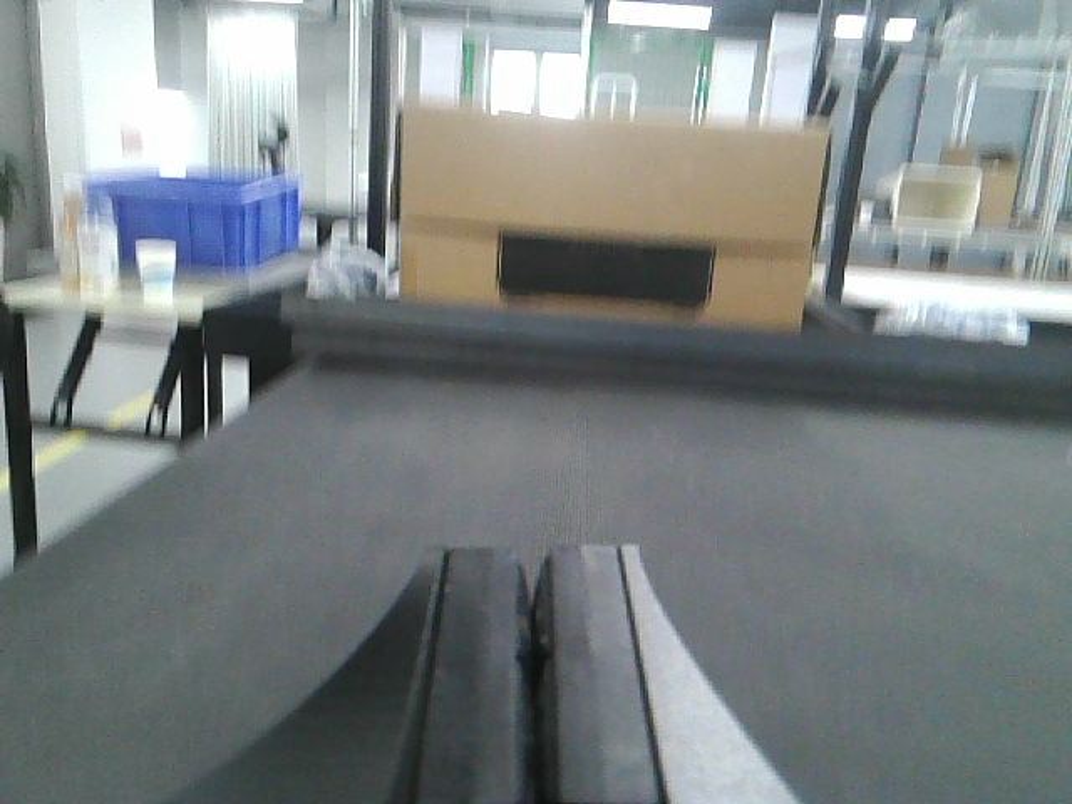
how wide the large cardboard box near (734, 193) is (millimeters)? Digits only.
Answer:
206
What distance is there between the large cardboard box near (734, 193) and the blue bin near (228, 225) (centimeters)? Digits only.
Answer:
96.8
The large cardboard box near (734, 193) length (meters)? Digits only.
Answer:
0.463
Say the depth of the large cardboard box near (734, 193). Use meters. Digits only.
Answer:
0.902
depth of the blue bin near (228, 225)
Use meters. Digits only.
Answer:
1.499
